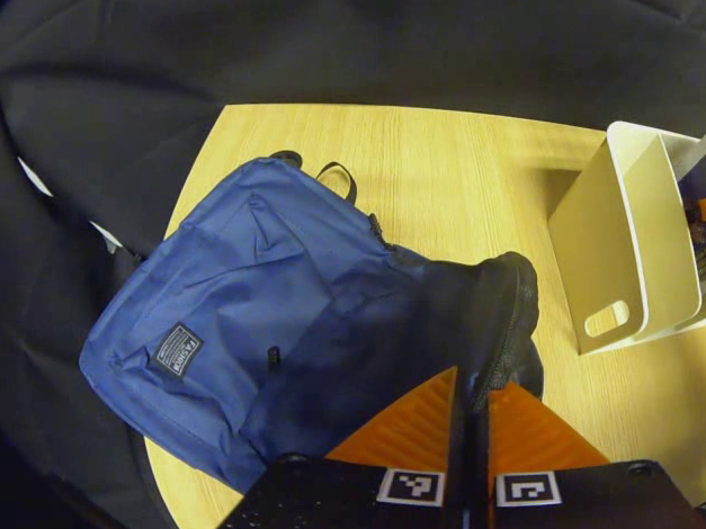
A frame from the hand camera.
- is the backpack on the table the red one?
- No, the backpack on the table is blue.
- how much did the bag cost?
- Can't tell from the photo.
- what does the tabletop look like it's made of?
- It looks like light wood or a wood-grain laminate.
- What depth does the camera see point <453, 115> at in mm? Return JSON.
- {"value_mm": 536}
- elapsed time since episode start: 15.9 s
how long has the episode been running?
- 15.9 s
